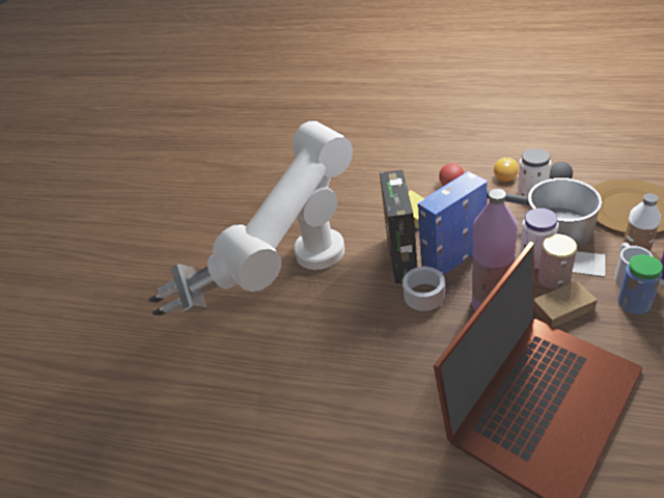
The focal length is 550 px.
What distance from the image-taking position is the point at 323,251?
4.630 ft

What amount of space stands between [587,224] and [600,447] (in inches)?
21.74

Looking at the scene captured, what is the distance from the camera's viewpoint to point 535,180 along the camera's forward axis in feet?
4.698

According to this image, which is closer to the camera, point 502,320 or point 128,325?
point 502,320

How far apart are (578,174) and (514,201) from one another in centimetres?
32.7

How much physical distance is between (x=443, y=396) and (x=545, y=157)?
788 mm

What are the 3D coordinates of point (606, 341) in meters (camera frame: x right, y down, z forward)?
(0.574, 0.194, 1.115)

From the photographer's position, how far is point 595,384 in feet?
3.396

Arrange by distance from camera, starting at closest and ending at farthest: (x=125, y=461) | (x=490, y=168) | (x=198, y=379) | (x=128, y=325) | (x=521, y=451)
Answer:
(x=521, y=451), (x=125, y=461), (x=198, y=379), (x=128, y=325), (x=490, y=168)

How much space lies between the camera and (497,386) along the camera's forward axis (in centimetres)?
106.8

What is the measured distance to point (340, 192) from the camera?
1.652 m

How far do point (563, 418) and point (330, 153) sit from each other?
729 mm

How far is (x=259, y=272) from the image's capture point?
112.0 cm

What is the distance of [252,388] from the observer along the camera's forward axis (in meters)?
1.178

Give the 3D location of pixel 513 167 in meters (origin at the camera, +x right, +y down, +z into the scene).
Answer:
(0.511, -0.230, 1.525)

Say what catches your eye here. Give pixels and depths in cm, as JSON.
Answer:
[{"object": "plate", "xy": [630, 196], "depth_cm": 143.2}, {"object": "bottle", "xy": [643, 223], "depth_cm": 119.5}, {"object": "jar", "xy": [640, 283], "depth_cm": 109.2}]

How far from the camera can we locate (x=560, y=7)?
2471mm
